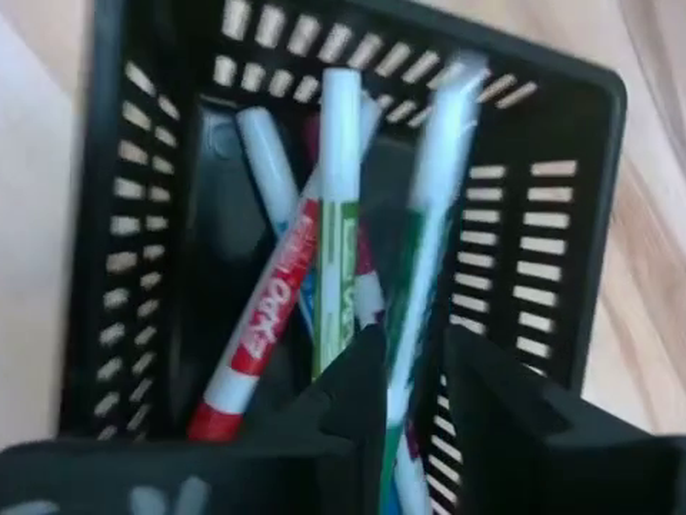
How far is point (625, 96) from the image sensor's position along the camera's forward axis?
10.7cm

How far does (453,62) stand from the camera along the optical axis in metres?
0.102

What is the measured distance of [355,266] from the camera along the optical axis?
0.117 m

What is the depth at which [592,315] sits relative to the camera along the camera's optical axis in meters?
0.112

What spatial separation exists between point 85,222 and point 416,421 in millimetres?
118

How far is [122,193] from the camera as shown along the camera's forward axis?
0.288 ft

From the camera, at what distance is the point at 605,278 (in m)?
0.181

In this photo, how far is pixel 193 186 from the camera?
0.129 metres

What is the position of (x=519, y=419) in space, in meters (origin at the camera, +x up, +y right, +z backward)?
(-0.023, 0.025, -0.063)

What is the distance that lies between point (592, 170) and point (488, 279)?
44mm

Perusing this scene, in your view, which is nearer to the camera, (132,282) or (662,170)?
(132,282)

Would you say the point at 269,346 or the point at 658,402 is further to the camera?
the point at 658,402

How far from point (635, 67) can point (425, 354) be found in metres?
0.141

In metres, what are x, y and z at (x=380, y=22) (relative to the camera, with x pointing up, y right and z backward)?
(0.047, 0.008, -0.092)

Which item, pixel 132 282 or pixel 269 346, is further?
pixel 269 346

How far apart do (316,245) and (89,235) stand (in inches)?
2.05

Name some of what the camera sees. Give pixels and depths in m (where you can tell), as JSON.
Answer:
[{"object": "black mesh basket", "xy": [112, 258]}, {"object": "green marker", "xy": [433, 186], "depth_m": 0.116}]

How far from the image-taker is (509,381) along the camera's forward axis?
0.241ft
